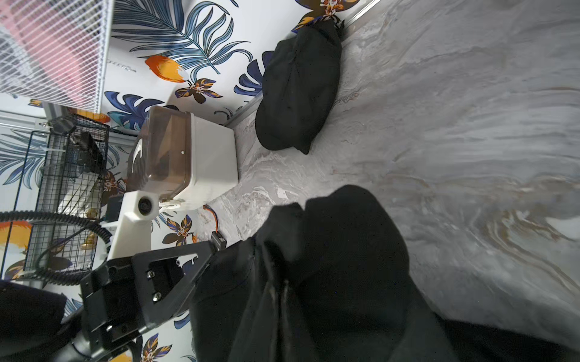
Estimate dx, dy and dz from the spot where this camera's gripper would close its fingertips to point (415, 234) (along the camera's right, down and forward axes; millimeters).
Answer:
(167, 16, 158)

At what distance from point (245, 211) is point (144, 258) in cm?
30.2

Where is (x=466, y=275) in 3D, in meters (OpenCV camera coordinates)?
(0.198, 0.098, 0.216)

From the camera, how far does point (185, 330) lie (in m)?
0.703

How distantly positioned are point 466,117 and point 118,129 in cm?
86.4

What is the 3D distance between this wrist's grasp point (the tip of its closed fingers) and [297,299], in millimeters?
19

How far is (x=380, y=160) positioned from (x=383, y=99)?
3.34 inches

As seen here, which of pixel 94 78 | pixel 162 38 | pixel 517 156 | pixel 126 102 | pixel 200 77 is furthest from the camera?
pixel 126 102

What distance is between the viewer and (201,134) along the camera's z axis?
0.508m

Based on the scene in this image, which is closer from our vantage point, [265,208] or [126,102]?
[265,208]

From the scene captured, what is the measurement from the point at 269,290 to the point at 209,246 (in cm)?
18.5

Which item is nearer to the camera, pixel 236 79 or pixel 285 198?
pixel 285 198

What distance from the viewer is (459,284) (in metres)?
0.219

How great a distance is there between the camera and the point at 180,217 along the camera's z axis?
0.771 m

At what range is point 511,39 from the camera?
208 millimetres

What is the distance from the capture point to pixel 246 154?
1.803ft

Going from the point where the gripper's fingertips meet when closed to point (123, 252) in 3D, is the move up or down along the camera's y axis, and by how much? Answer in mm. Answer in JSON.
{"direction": "down", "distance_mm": 31}

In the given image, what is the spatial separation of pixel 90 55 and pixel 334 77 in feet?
1.063

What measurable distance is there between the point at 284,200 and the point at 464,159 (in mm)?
287

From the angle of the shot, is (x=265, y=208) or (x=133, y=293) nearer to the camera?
(x=133, y=293)

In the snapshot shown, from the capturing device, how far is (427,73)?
260mm

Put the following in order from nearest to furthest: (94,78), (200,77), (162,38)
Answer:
(94,78)
(162,38)
(200,77)

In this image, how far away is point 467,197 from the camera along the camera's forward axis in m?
0.221

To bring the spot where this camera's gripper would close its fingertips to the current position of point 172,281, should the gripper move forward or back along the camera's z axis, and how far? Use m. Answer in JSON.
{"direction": "forward", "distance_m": 0.143}

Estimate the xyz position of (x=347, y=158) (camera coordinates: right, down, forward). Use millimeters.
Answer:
(108, -29, 331)

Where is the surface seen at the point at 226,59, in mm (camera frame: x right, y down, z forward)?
(-120, -241, 447)

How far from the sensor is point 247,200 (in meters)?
0.524
